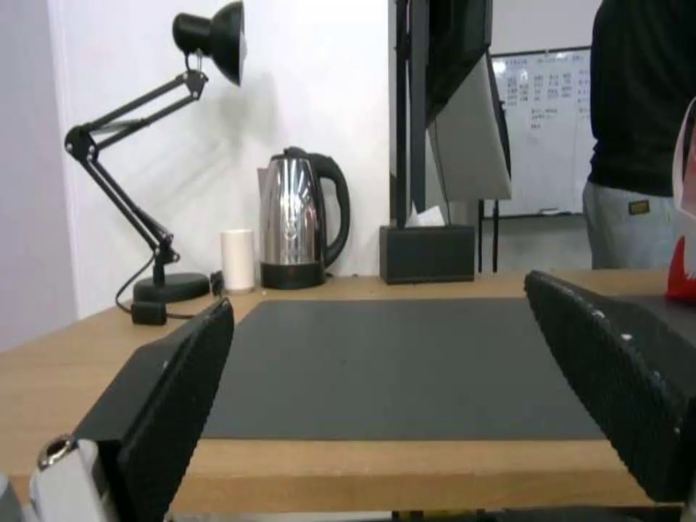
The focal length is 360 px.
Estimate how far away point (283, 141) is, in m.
0.88
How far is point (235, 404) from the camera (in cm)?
29.7
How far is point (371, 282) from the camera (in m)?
0.80
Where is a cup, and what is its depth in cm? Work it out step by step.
Location: (235, 241)
Opposite edges: (222, 262), (253, 260)
Size in the image = sqrt((253 - 222)^2 + (262 - 260)^2) = 31 px
True size ≈ 6.2 cm
Distance = focal length * true size / size in the image = 360 * 6.2 / 31 = 72.0 cm
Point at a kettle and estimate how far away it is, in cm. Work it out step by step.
Location: (298, 254)
Opposite edges: (261, 218), (350, 217)
Size in the image = sqrt((350 - 261)^2 + (218 - 217)^2) = 89 px
True size ≈ 20.0 cm
Distance = focal length * true size / size in the image = 360 * 20.0 / 89 = 80.9 cm
